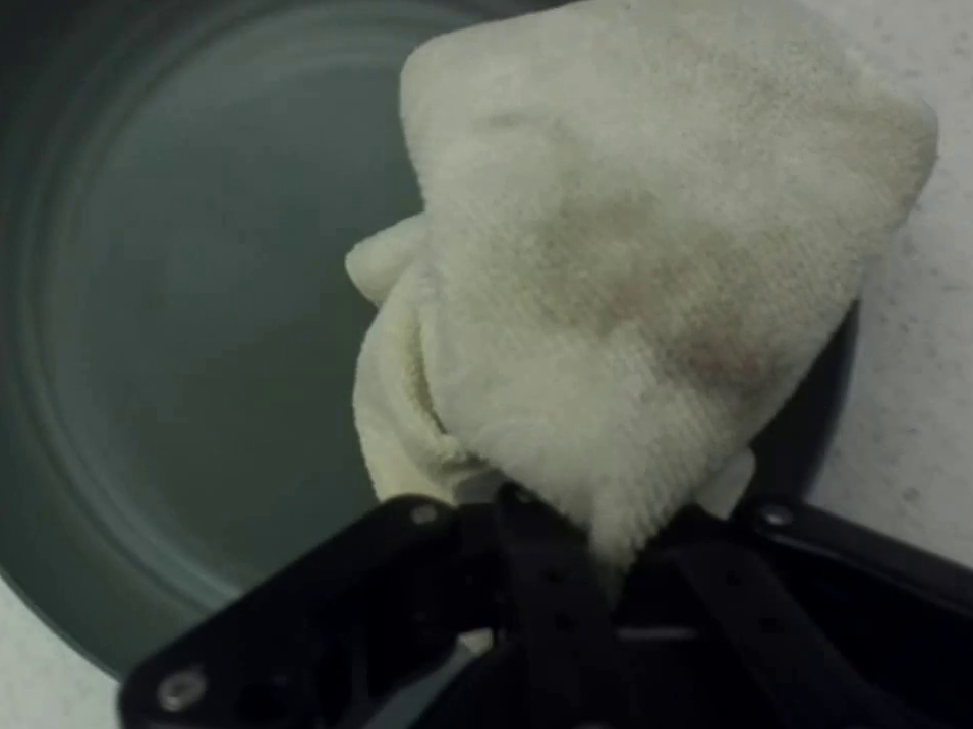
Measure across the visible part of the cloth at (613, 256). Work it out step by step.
True span ≈ 7.6 cm
Endpoints: (424, 200), (837, 323)
Span in the image = √((837 - 424)² + (323 - 200)²) = 431 px
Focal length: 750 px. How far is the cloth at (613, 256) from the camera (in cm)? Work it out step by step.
Depth = focal length · true span / span in the image = 750 · 7.6 / 431 = 13.2 cm
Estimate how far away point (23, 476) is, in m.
0.229
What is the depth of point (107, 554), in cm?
22.9
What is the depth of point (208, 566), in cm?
23.5
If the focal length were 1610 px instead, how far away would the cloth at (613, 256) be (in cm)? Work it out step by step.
Depth = focal length · true span / span in the image = 1610 · 7.6 / 431 = 28.4 cm
